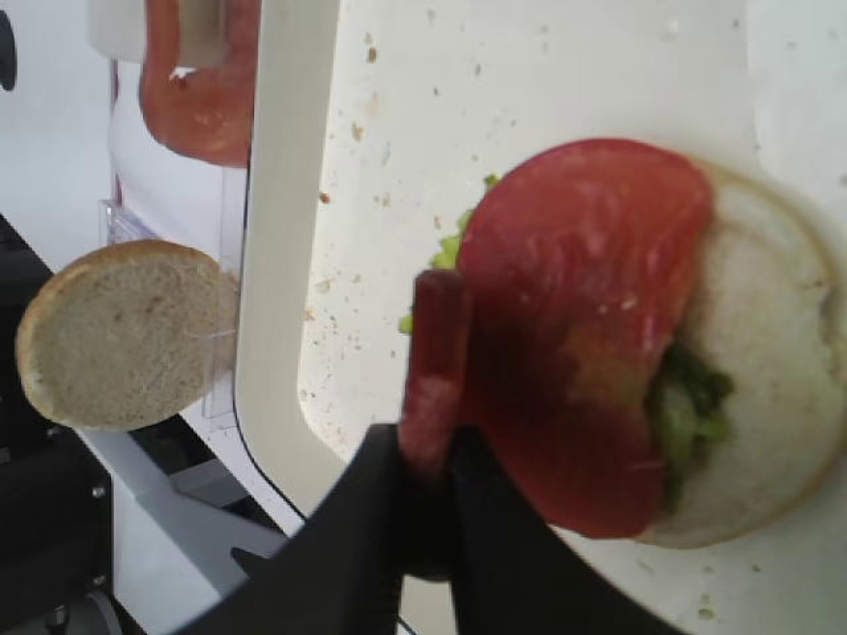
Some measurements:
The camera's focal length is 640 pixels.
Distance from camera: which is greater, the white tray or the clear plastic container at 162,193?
Seen from the camera, of the white tray and the clear plastic container at 162,193 the further one is the clear plastic container.

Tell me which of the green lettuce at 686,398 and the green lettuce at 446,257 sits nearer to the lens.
For the green lettuce at 686,398 versus the green lettuce at 446,257, closer to the camera is the green lettuce at 686,398.

